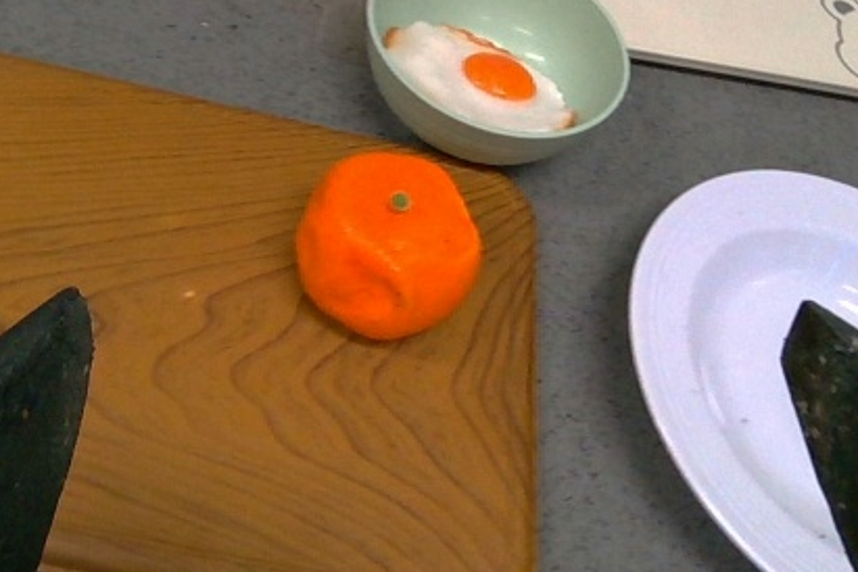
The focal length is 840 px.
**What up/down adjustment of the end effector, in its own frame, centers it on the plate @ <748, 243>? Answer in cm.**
Down 16.5 cm.

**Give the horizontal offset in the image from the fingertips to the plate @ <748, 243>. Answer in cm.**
Right 18.1 cm.

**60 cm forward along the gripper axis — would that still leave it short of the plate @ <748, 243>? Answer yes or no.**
No.

